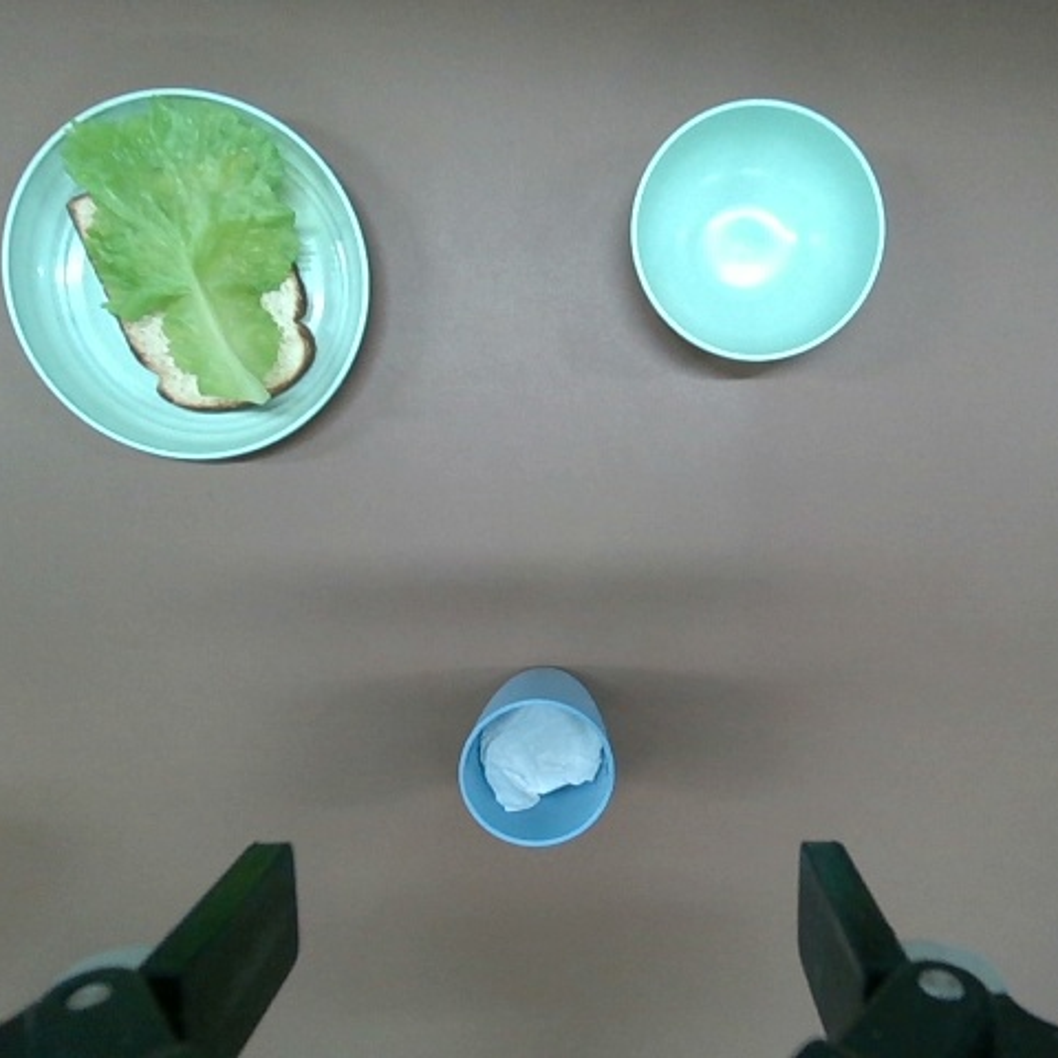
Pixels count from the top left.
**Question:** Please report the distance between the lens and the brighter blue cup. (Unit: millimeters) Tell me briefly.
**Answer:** Close to 468mm.

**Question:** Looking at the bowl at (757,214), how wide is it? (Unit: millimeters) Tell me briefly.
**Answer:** That'd be about 135mm.

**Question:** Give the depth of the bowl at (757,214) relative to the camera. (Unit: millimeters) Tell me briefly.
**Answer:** The depth is 489mm.

